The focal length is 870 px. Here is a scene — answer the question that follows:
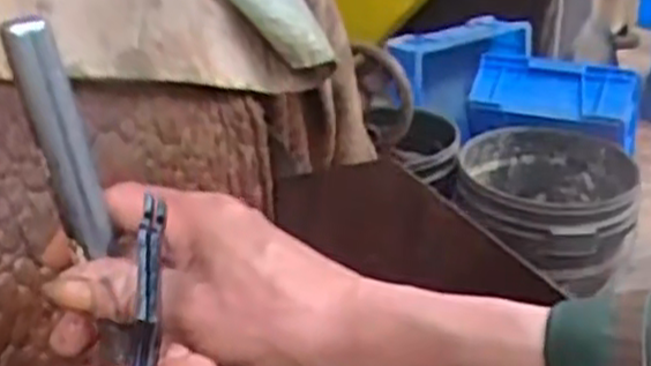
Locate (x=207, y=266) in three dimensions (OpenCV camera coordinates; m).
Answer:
(-0.046, 0.032, 0.337)

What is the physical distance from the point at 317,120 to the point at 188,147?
19.0 cm

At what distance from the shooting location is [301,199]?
598 mm

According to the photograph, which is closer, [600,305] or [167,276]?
[600,305]

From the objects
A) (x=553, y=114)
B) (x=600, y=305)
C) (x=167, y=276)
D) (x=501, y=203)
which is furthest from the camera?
(x=553, y=114)

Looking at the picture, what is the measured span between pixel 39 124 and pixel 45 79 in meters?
0.018

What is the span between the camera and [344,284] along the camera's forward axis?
32.7 centimetres

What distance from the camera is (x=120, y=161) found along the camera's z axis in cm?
47.8

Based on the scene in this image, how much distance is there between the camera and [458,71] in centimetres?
213.1

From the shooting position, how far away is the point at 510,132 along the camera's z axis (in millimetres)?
1872

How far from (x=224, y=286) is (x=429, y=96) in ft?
6.266

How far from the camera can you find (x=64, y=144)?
1.140ft

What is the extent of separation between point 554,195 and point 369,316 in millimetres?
1818

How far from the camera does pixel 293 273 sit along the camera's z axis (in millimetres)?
332

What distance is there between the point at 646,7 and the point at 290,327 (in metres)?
2.642

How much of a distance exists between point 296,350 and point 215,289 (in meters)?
0.039

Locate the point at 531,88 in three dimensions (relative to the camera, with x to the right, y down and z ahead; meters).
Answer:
(0.442, -0.203, 1.860)

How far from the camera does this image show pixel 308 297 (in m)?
0.324

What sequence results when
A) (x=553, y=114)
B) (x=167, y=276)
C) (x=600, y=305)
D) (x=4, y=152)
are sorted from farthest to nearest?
(x=553, y=114) > (x=4, y=152) > (x=167, y=276) > (x=600, y=305)

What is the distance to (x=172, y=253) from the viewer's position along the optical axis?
1.166 ft

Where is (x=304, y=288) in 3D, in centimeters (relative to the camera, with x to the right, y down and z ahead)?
(-0.8, 3.9, 32.6)

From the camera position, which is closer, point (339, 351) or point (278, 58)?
point (339, 351)

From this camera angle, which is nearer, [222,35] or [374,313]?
[374,313]
